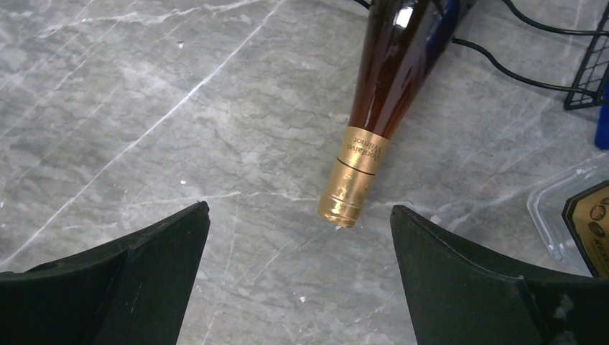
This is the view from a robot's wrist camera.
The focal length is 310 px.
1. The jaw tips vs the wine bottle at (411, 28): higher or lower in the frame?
The jaw tips are lower in the frame.
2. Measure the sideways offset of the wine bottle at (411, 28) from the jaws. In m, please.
0.065 m to the right, more or less.
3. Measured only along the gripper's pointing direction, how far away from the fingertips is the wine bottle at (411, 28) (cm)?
10.0 cm or so.
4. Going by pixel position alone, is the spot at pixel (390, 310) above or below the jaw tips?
The spot at pixel (390, 310) appears below the jaw tips in the photo.
